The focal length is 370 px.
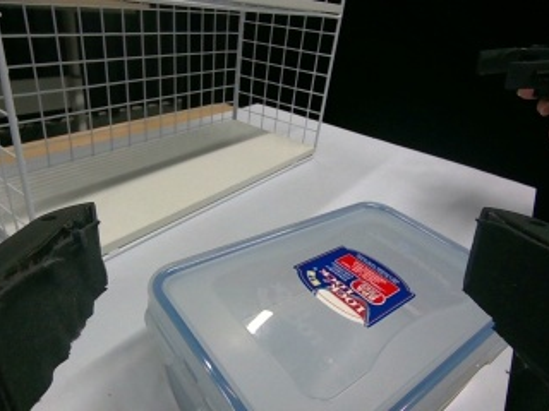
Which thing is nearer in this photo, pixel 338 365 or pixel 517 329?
pixel 517 329

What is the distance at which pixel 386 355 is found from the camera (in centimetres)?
18.2

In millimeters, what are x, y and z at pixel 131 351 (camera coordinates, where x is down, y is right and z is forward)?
(90, -88, 222)

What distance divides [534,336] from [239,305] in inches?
5.56

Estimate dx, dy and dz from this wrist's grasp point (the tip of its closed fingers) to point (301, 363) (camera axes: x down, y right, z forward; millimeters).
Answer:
(65, 10, 56)

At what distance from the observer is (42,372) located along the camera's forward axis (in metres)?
0.062

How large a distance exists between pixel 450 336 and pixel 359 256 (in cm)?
7.1

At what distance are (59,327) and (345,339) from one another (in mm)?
147

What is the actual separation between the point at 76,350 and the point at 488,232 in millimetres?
228

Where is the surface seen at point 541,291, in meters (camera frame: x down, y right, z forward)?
(0.016, 0.049, 0.072)

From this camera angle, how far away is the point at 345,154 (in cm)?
57.8

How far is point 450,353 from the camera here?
187 millimetres

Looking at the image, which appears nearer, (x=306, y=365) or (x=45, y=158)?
(x=306, y=365)

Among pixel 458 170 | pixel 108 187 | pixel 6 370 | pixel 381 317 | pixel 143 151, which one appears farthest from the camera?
pixel 458 170

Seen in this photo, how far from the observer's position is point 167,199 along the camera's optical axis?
1.183 ft

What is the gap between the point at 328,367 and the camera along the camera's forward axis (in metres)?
0.171

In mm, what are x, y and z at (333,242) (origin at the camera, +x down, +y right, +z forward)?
(25, 40, 257)

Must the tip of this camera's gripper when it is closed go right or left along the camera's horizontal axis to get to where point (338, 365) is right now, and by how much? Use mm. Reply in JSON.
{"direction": "right", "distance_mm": 28}

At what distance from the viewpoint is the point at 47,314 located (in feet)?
0.210

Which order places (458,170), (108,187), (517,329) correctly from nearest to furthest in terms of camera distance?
1. (517,329)
2. (108,187)
3. (458,170)

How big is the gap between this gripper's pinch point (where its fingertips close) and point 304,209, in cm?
29.4

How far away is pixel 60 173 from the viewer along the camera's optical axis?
0.375 metres

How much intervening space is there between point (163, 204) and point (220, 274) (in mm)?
165

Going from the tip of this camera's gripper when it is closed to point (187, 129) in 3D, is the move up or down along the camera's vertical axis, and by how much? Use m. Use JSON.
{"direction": "up", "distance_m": 0.120}

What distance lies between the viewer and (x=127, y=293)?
263 millimetres

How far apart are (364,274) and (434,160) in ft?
1.453

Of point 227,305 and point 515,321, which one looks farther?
point 227,305
